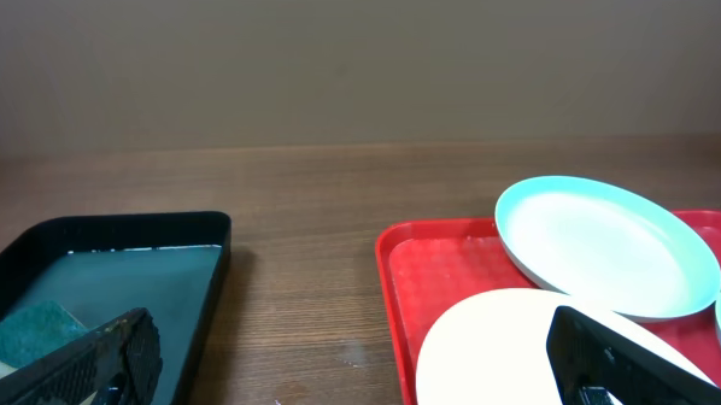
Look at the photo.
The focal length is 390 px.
Out of the smeared white plate at (482, 359) and the sponge, which is farther from where the gripper's fingertips are?
1: the sponge
2: the smeared white plate
Answer:
1
are my fingertips left of the black tray at (78, 254)?
1: No
2: Yes
Answer:
1
To place the sponge at the black tray at (78, 254), would a person move it down or up in the picture?
1: up
2: down
Answer:
1
